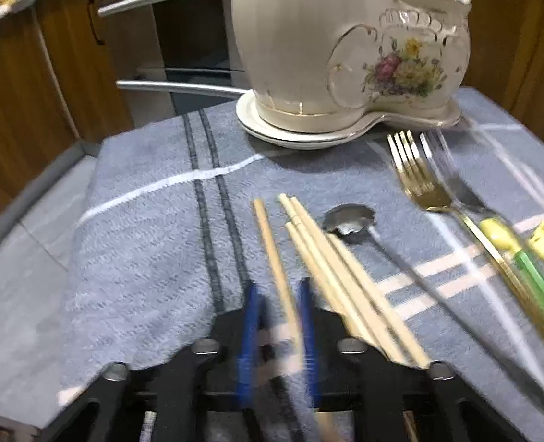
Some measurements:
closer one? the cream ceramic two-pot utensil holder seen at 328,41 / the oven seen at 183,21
cream ceramic two-pot utensil holder

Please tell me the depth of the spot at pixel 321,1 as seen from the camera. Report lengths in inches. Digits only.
4.4

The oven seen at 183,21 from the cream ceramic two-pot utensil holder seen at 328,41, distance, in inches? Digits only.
20.3

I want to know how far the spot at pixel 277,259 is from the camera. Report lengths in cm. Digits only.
14.3

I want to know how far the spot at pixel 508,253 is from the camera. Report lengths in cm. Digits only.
13.4

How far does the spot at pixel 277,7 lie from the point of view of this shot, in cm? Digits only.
11.6

